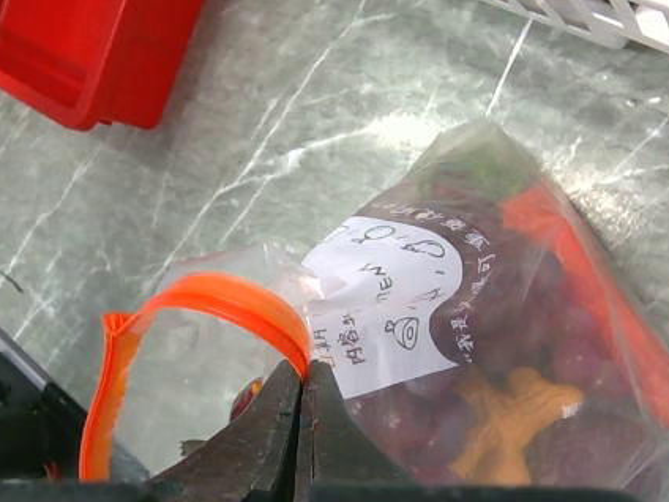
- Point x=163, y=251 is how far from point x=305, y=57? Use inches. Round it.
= 7
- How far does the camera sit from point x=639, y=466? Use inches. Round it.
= 11
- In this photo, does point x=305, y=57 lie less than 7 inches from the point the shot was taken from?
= No
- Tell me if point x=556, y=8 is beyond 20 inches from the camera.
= No
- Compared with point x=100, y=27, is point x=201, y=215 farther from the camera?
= No
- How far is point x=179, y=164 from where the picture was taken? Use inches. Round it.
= 19
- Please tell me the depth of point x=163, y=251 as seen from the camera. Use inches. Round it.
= 19
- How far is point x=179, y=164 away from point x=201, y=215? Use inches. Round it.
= 2
